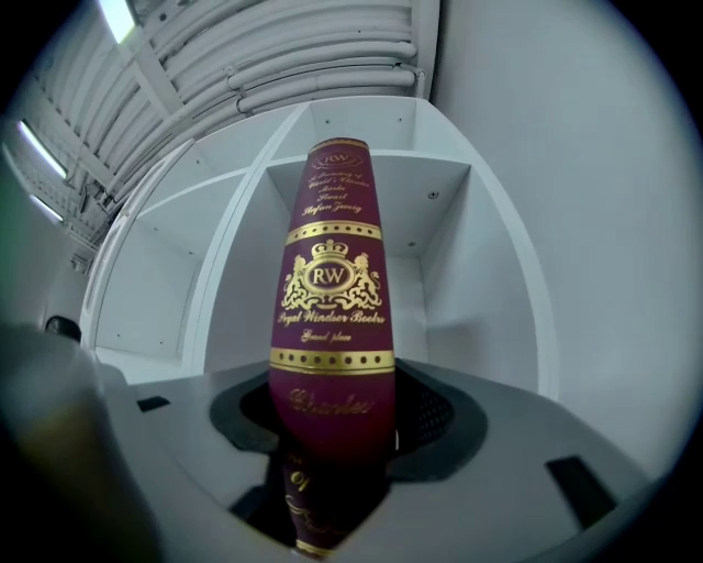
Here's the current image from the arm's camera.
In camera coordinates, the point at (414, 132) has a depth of 33.2 centimetres.
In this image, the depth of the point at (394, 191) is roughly 21.1 centimetres.
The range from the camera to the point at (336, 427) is 4.7 centimetres.
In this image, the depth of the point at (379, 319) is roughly 6.2 centimetres.
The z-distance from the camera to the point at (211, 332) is 10.7 centimetres.
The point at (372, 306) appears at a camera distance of 6.2 centimetres.
